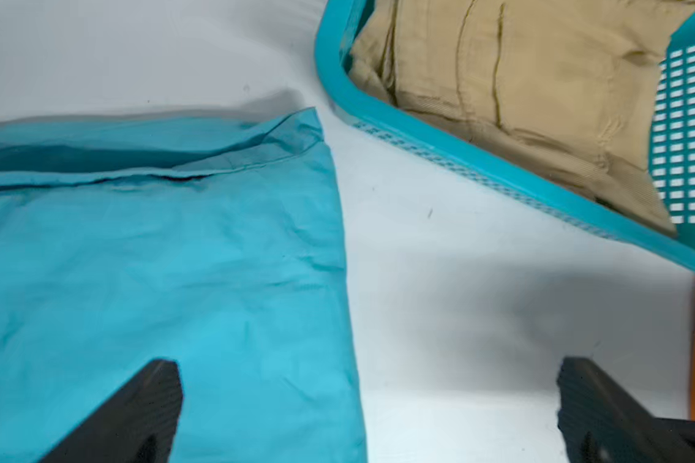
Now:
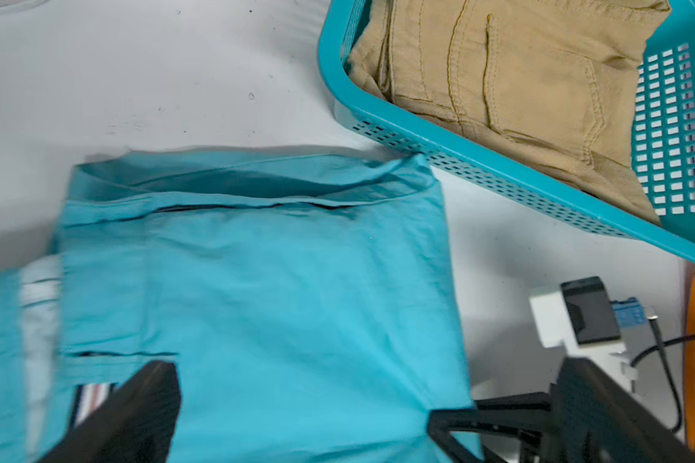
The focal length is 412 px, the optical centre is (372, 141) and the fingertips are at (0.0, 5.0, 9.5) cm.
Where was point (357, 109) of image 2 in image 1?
[350, 109]
